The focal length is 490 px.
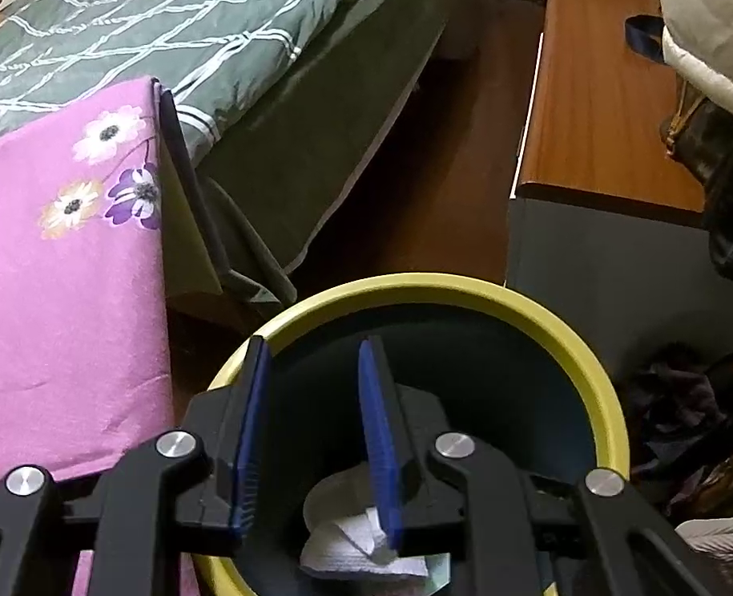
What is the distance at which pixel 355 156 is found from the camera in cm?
110.2

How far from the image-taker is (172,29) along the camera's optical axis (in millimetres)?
1075

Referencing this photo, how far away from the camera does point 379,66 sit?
3.768 feet

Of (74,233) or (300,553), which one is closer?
(74,233)

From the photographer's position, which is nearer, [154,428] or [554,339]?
[154,428]

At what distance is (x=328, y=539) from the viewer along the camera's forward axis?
341 millimetres

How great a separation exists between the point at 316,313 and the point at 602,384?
0.175 metres

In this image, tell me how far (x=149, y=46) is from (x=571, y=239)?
1.077 meters

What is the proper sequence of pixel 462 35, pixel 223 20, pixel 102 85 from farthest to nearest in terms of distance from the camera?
1. pixel 462 35
2. pixel 223 20
3. pixel 102 85

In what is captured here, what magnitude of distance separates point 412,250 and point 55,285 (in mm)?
1097

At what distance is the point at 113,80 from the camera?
36.10 inches

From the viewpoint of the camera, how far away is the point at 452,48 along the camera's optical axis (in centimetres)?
196.3

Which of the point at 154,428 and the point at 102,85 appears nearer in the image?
the point at 154,428

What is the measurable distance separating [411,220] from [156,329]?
1178 mm

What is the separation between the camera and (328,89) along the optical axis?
0.958 meters

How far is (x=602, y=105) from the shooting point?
0.600 meters

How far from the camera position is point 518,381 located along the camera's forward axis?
1.000 ft

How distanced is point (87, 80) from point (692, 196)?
4.037 ft

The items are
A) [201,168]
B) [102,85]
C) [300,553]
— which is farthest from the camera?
[102,85]

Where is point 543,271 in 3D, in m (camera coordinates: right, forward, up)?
(0.232, 0.616, 0.029)

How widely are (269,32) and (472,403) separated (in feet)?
2.744

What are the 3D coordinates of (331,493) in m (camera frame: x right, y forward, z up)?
(-0.026, 0.388, -0.164)

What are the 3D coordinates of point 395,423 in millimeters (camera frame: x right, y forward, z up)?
(6, 90, -23)
